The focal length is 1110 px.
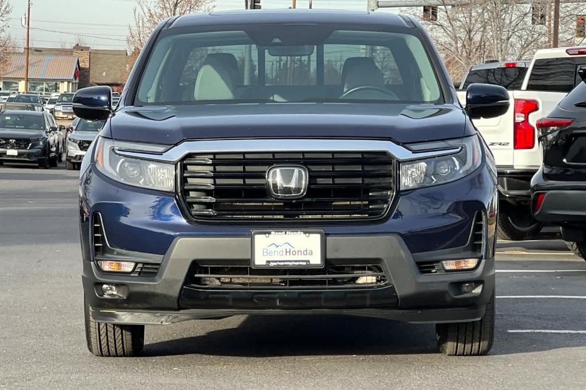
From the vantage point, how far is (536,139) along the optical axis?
37.3 feet

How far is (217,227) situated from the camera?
5.27 meters

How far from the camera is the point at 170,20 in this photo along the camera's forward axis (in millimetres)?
7266

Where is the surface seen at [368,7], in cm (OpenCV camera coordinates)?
(215, -538, 3161)

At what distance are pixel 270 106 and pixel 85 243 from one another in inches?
50.4

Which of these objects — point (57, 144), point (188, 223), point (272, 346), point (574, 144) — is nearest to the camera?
point (188, 223)

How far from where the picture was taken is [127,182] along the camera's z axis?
5449 mm

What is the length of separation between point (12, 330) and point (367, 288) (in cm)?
269

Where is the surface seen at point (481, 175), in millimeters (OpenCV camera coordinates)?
(948, -99, 5555)

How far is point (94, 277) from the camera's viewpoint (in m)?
5.49

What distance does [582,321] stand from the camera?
23.9ft

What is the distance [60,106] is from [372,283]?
60261 mm

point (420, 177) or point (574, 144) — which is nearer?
point (420, 177)

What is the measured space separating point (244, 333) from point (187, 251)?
1770 millimetres

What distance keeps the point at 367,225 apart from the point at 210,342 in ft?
5.49

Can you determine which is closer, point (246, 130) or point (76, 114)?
point (246, 130)

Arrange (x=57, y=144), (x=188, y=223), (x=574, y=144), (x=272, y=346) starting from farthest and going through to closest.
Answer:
1. (x=57, y=144)
2. (x=574, y=144)
3. (x=272, y=346)
4. (x=188, y=223)

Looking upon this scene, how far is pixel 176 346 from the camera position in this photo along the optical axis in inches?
252

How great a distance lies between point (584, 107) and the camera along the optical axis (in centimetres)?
913

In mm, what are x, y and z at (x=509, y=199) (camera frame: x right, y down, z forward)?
(2208, 44, 11297)

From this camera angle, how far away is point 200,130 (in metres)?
5.49

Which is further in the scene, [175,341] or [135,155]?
[175,341]

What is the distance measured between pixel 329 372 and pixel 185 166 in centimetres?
128
